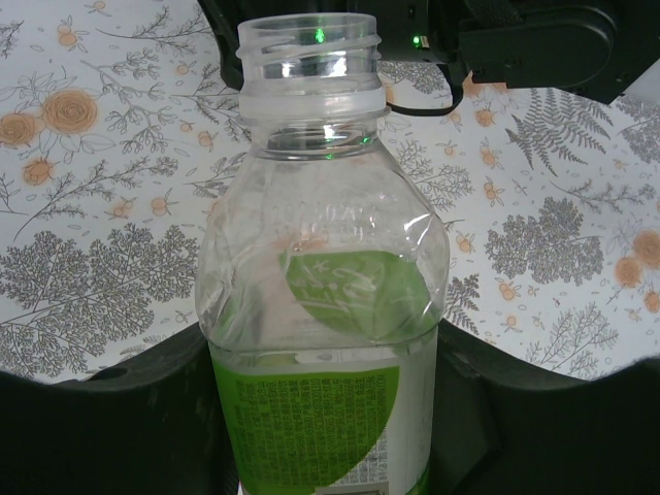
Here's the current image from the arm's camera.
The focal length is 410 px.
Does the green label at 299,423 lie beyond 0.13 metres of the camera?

no

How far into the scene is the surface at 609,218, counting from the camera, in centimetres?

around 41.3 centimetres

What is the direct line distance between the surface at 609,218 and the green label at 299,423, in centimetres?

around 45.0 centimetres

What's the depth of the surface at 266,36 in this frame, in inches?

around 3.1 inches

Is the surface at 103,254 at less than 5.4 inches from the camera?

no

